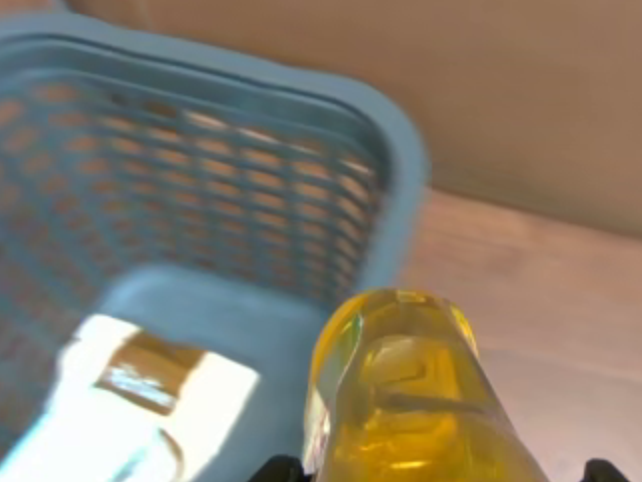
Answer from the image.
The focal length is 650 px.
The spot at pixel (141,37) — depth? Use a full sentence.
The camera's distance to the spot at pixel (141,37) comes out to 42.4 centimetres.

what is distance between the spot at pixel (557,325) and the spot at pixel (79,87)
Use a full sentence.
The straight-line distance between the spot at pixel (557,325) and the spot at pixel (79,87) is 45.2 centimetres.

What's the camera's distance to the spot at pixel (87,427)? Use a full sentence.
In camera coordinates, the spot at pixel (87,427) has a depth of 50.0 centimetres.

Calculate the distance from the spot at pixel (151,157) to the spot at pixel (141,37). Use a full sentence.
The direct distance between the spot at pixel (151,157) and the spot at pixel (141,37) works out to 9.7 centimetres.

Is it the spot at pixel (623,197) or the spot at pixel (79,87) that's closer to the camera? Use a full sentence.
Of the spot at pixel (623,197) and the spot at pixel (79,87), the one in front from the camera's view is the spot at pixel (79,87).

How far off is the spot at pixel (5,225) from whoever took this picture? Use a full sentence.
In camera coordinates, the spot at pixel (5,225) has a depth of 48.7 centimetres.

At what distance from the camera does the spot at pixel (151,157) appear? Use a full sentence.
The distance from the camera to the spot at pixel (151,157) is 49.6 centimetres.

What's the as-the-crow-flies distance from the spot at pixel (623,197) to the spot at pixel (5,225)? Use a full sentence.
Measured point to point, the spot at pixel (623,197) and the spot at pixel (5,225) are 53.8 centimetres apart.

